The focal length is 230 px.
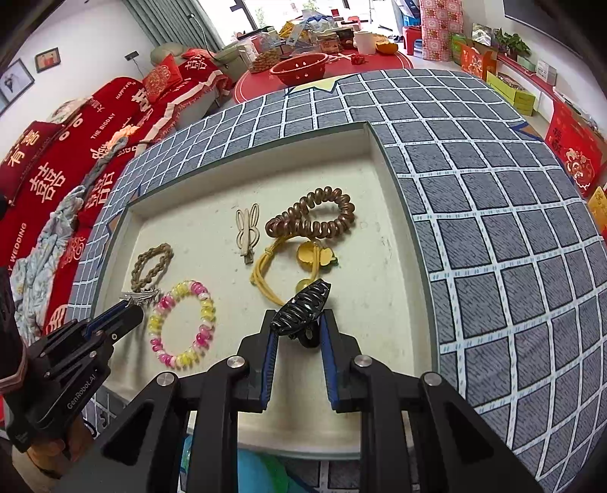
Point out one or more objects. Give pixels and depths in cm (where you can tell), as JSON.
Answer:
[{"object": "shallow cream tray", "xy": [395, 212], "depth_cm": 13.8}, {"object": "beige rabbit clip", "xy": [249, 231], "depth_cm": 18.0}, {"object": "brown coil tie", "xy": [313, 220]}, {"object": "yellow hair tie", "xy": [288, 266]}]

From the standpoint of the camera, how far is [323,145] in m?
0.174

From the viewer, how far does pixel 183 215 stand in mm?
223

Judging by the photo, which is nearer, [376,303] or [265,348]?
[265,348]

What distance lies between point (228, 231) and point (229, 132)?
188 mm

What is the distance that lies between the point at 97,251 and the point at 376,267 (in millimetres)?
420

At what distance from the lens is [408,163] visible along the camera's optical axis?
16.8cm

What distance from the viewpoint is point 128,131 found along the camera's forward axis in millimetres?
984

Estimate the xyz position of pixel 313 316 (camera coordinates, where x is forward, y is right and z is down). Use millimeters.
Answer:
(113, 8, 28)

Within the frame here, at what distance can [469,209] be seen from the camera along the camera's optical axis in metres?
0.134

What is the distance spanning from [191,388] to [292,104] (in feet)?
1.097

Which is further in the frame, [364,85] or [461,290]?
[364,85]

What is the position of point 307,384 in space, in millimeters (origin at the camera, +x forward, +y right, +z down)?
(119, 6, 71)

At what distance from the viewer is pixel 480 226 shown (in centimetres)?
12.6

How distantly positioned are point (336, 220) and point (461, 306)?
0.096m

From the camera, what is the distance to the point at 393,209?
139 millimetres

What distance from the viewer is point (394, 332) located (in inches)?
4.66

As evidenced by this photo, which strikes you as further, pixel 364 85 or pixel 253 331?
pixel 364 85
